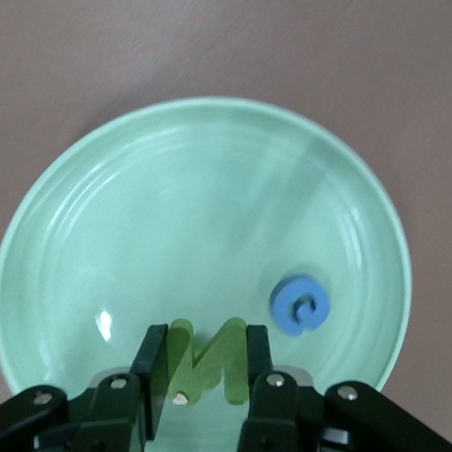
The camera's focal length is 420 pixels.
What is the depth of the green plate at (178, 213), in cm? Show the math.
Real span ≈ 18.5 cm
Opposite edges: (0, 250), (405, 240)
Span in pixels = √((405 − 0)² + (250 − 240)²) = 405 px
Distance from the camera = focal length × real span ÷ span in pixels = 420 × 18.5 ÷ 405 = 19.2 cm
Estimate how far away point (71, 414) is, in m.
0.110
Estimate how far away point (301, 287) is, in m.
0.218
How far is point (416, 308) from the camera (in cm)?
23.7
